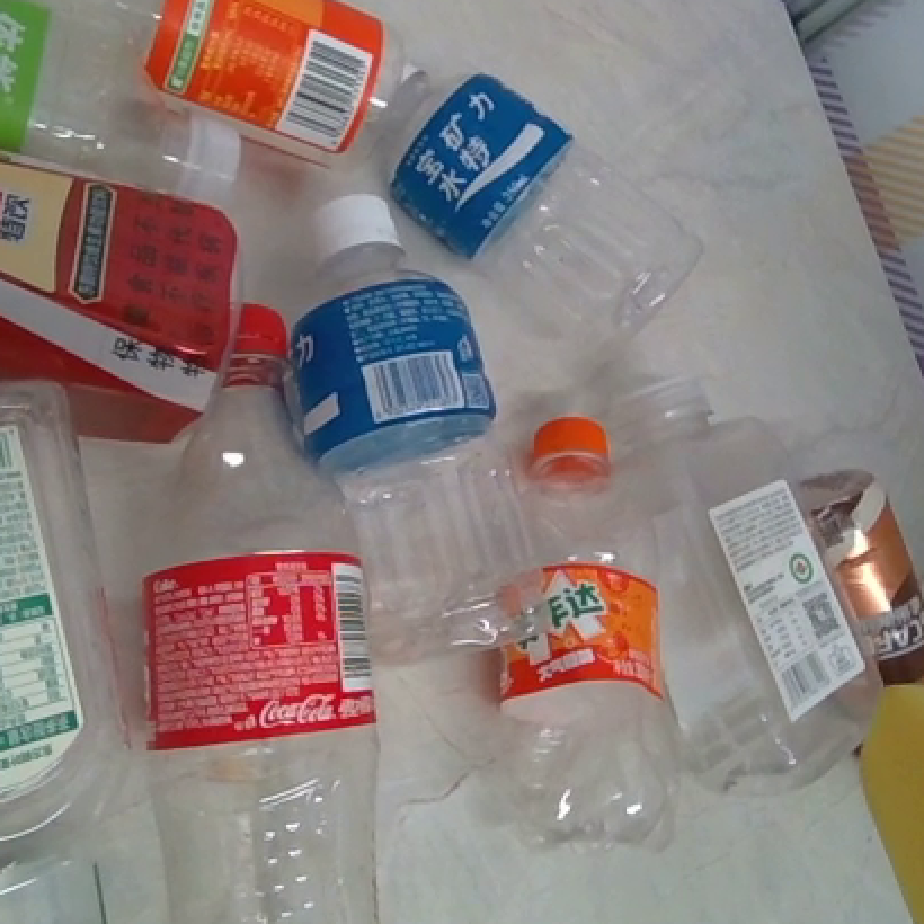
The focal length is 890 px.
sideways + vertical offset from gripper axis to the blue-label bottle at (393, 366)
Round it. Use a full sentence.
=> To line the gripper up with the blue-label bottle at (393, 366) in its own frame, it should move 1 cm to the left and 4 cm down.
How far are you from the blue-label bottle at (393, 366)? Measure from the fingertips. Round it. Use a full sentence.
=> The blue-label bottle at (393, 366) sits 19 cm from the gripper's fingertips.
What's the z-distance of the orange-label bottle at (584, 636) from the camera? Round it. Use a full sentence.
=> The range from the camera to the orange-label bottle at (584, 636) is 29 cm.
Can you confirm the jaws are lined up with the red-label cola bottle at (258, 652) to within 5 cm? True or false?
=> false
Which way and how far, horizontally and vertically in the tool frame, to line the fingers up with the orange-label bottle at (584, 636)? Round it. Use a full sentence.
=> To line the gripper up with the orange-label bottle at (584, 636) in its own frame, it should move 6 cm to the right and 12 cm down.
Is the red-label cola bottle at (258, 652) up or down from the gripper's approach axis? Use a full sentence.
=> In the gripper's frame, the vertical direction toward the red-label cola bottle at (258, 652) is down.
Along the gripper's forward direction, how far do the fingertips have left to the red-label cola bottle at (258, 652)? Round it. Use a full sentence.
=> The axial distance from the jaws to the red-label cola bottle at (258, 652) is 10 cm.
